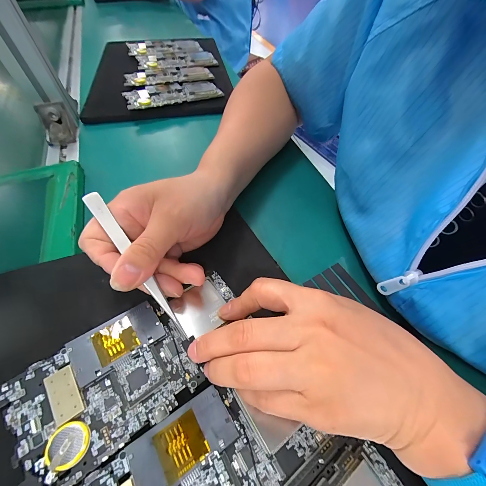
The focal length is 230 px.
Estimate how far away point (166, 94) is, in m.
0.394
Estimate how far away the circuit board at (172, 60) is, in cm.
48.2
